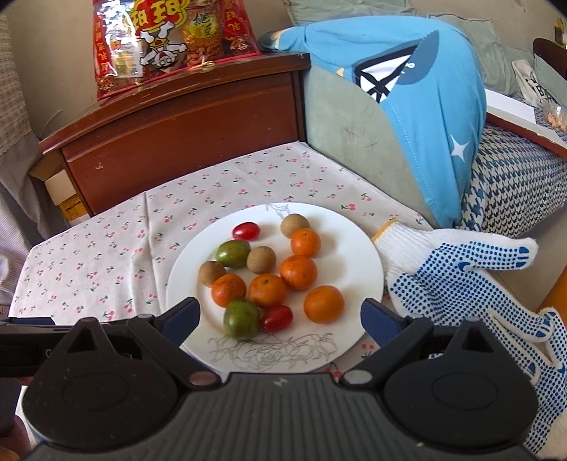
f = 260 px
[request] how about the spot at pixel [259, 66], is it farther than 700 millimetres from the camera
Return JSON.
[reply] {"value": false}
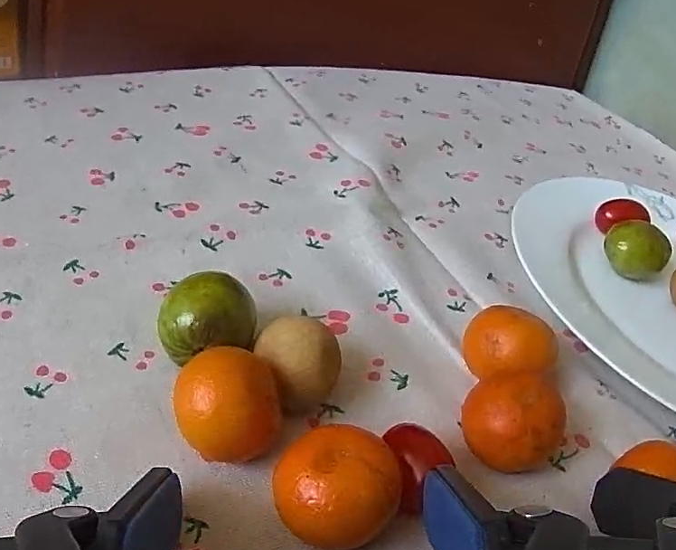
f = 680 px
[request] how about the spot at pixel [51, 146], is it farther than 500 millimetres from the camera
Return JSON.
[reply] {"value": false}
